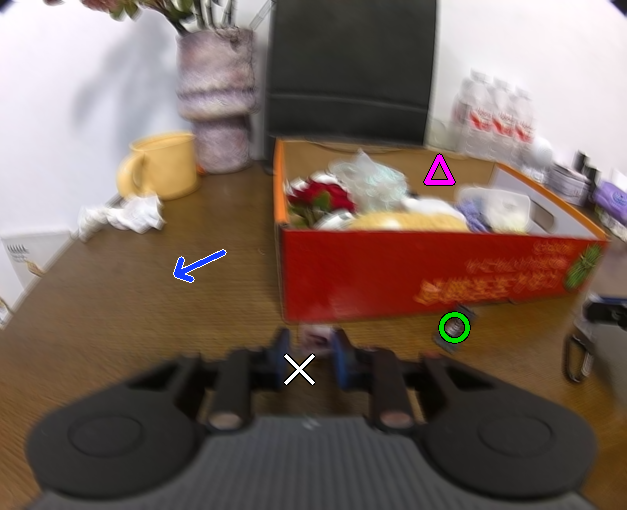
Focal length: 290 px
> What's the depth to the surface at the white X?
159 mm
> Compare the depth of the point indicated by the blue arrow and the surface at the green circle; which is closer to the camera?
The surface at the green circle
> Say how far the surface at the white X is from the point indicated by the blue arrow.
135 mm
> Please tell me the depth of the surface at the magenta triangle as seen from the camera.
363 mm
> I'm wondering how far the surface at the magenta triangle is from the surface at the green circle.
265 mm
